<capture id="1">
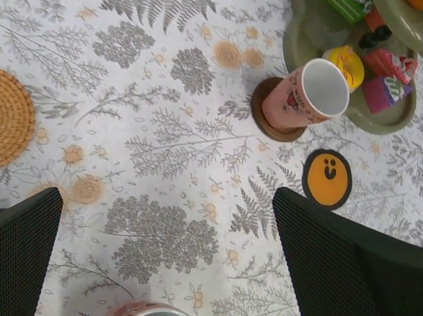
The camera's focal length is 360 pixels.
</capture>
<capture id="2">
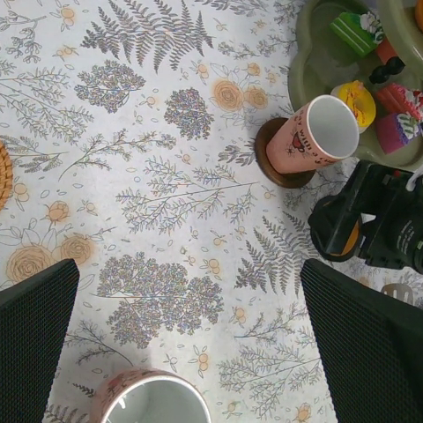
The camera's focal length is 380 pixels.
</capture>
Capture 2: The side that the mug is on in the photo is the right.
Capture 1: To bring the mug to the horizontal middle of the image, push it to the left.
